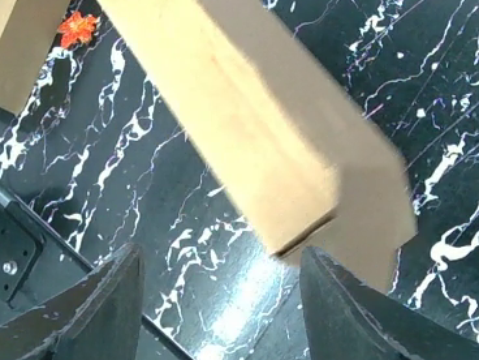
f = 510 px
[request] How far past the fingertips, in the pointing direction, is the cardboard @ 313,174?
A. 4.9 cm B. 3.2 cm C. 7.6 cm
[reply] A
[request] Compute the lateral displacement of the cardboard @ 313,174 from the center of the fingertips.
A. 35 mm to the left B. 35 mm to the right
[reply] B
